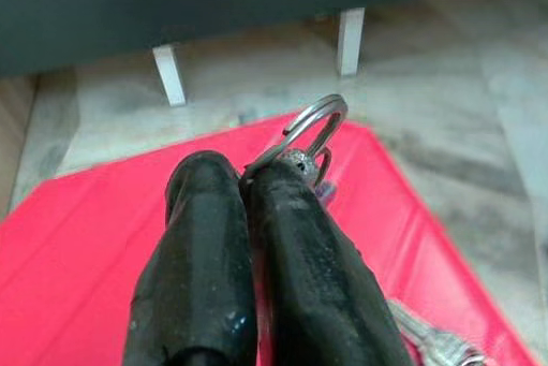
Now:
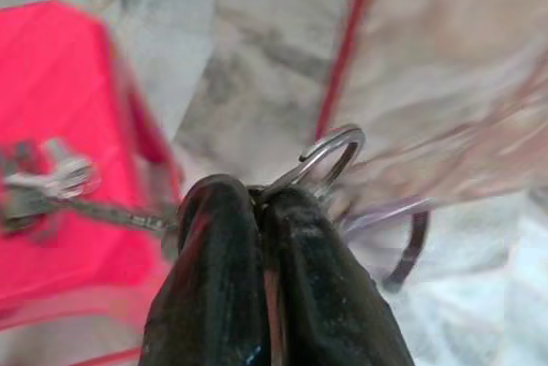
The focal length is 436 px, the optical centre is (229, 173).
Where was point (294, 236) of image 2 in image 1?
on the gripper
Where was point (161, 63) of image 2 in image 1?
hidden
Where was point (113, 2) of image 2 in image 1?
[229, 121]
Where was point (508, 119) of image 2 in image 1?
out of view
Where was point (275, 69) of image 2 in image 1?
[420, 175]
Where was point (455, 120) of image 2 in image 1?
out of view
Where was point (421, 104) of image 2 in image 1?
out of view
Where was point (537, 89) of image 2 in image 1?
out of view
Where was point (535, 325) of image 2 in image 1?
out of view
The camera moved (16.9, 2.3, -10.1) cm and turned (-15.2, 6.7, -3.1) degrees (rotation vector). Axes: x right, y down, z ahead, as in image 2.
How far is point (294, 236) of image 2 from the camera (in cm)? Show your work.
Same point in image 1: it moves with the camera, so can't triangulate
Depth ≈ 7.2 cm
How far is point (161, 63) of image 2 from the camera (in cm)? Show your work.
Same point in image 1: hidden, so can't triangulate
Depth ≈ 92.8 cm
